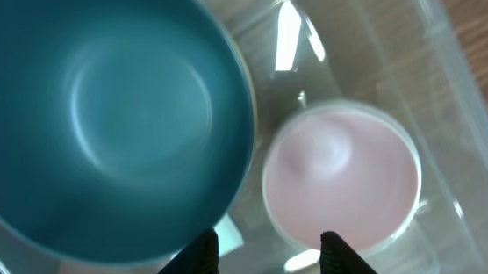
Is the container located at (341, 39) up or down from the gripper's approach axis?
In the gripper's frame, the vertical direction toward the container located at (341, 39) is up.
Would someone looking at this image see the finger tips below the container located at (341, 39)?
Yes.
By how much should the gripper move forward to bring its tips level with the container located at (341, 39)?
To be level with the container located at (341, 39), the gripper must still advance 17.0 centimeters.
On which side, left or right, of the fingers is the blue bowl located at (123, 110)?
Relative to the end effector, the blue bowl located at (123, 110) falls on the left.
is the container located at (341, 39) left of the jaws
no
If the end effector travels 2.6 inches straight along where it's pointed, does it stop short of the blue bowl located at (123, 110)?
yes
